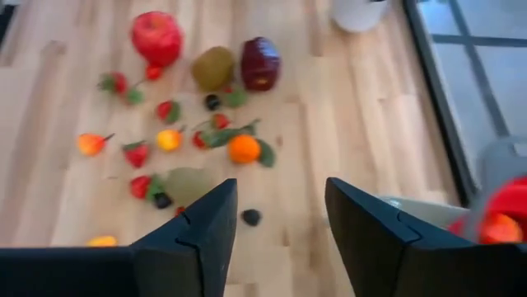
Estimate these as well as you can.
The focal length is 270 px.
Prompt: What's the actual width across the round yellow-orange fruit at (244,148), in mm? A rough figure will do.
Response: 46 millimetres

Prompt: What's the actual width across the strawberry at (134,149), in mm? A rough figure will do.
Response: 30 millimetres

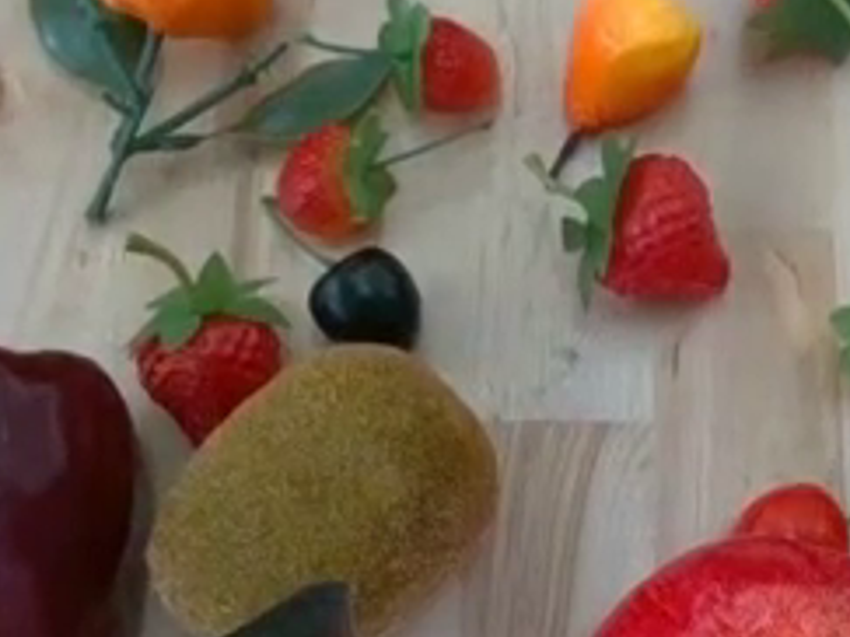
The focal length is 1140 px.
Prompt: What's the actual width across the brown kiwi at (334,484), in mm? A rough figure will do.
Response: 66 millimetres

